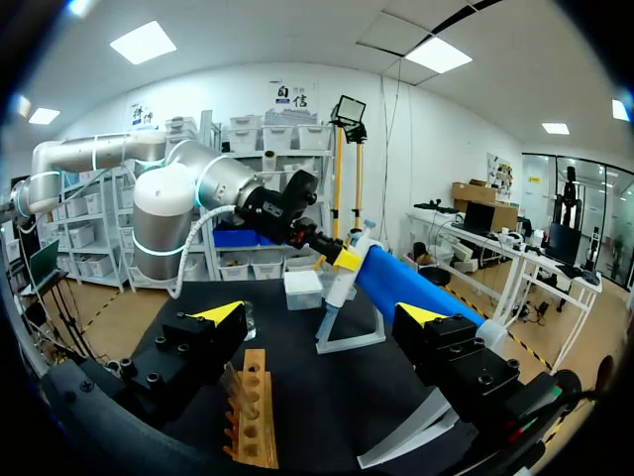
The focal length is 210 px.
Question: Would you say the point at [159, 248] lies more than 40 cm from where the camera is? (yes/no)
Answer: No.

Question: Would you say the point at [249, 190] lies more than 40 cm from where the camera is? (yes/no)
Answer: No.

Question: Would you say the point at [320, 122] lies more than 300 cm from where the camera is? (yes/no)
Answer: No.

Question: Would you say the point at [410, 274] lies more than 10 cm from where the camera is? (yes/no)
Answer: Yes.

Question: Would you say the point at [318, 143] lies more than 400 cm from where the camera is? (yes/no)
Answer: No.

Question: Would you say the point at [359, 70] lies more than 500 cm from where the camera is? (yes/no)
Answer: No.

